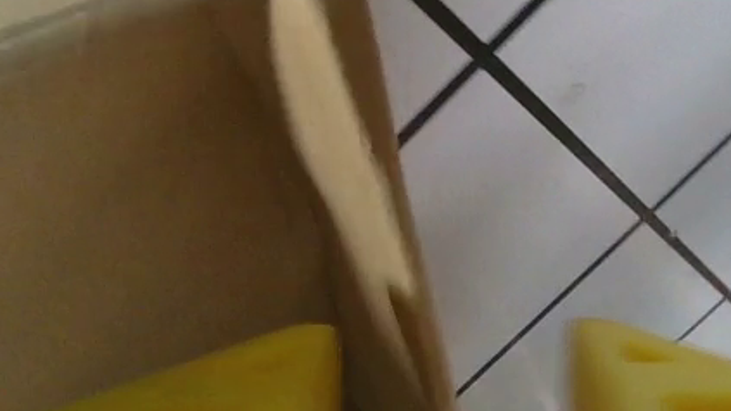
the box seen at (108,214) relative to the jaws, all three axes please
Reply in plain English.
5.8 cm left, 0.4 cm up and 2.7 cm forward in the gripper frame.
